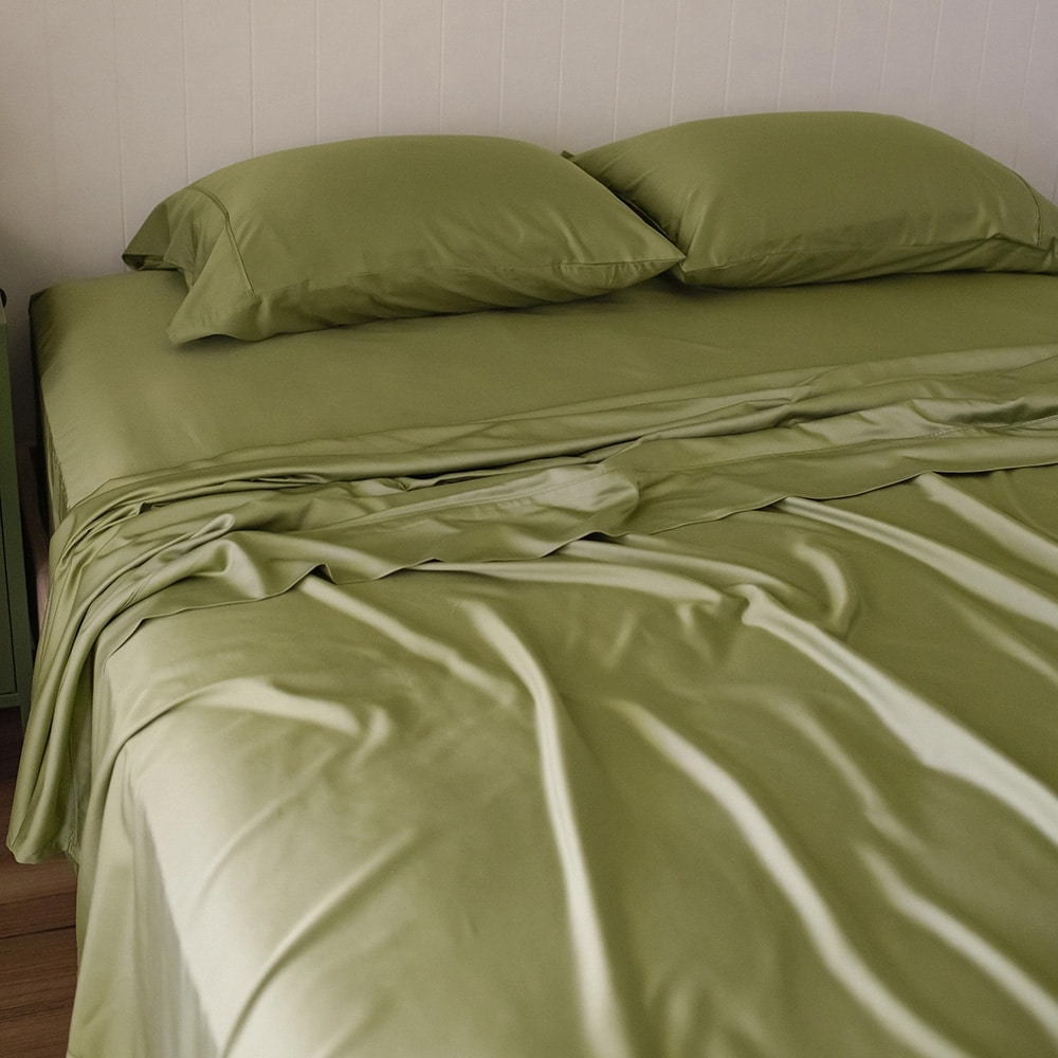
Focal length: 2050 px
1. In this picture, how far from the camera is the spot at (157, 761), in metres?
~1.85 m
2. Need to know if the spot at (384, 674) is further from the camera than the spot at (227, 245). True or false?
False
3. How far do you reckon the green pillow @ (391, 237) is from the spot at (157, 761), in metres?
~0.94 m
